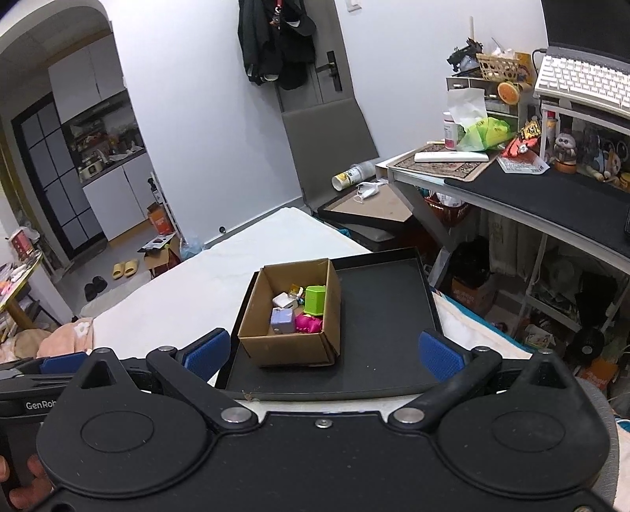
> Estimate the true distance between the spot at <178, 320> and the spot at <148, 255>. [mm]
1204 millimeters
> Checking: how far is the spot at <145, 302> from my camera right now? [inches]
30.1 inches
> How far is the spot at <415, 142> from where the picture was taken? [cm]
101.8 centimeters
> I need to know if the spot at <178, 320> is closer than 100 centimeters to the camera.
Yes
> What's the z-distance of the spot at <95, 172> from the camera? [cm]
203.7 centimeters
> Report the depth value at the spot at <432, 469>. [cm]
4.0 centimeters
